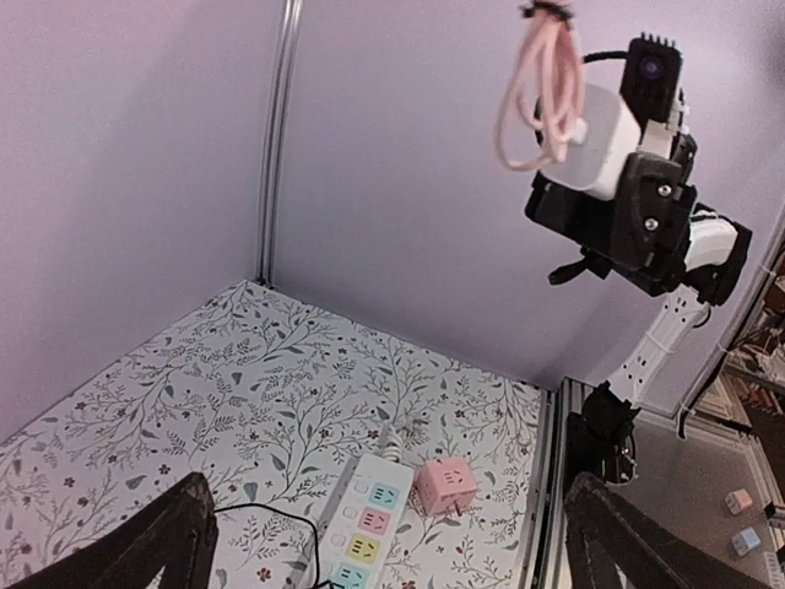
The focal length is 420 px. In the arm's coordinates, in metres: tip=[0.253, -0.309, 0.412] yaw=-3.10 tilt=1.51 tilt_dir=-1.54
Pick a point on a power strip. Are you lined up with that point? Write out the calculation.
Power strip: at (356, 545)
Going straight down, the gripper lands: below the image
Gap right in the image: about 0.024 m
Gap up in the image: about 0.171 m
Image right, in the arm's axes = (cos(yaw), sin(yaw)) = (cos(-3.10), sin(-3.10)) = (-0.999, -0.042)
Image up, in the arm's axes = (-sin(yaw), cos(yaw)) = (0.042, -0.999)
Move = gap right * image right + gap up * image up = 0.024 * (-0.999, -0.042) + 0.171 * (0.042, -0.999) = (-0.017, -0.172) m
Goal = tip + move = (0.253, -0.309) + (-0.017, -0.172) = (0.236, -0.481) m
Distance to move = sqrt((-0.017)^2 + (-0.172)^2) = 0.173 m
Lined up (within 0.02 m)? 0.173 >= 0.02, so no
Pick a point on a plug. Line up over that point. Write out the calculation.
Plug: at (445, 484)
Going straight down, the gripper lands: below the image
Gap right in the image: about 0.130 m
Gap up in the image: about 0.255 m
Image right, in the arm's axes = (cos(yaw), sin(yaw)) = (cos(-3.10), sin(-3.10)) = (-0.999, -0.042)
Image up, in the arm's axes = (-sin(yaw), cos(yaw)) = (0.042, -0.999)
Move = gap right * image right + gap up * image up = 0.130 * (-0.999, -0.042) + 0.255 * (0.042, -0.999) = (-0.119, -0.260) m
Goal = tip + move = (0.253, -0.309) + (-0.119, -0.260) = (0.134, -0.569) m
Distance to move = sqrt((-0.119)^2 + (-0.260)^2) = 0.286 m
Lined up before moving (within 0.02 m)? 0.286 >= 0.02, so no
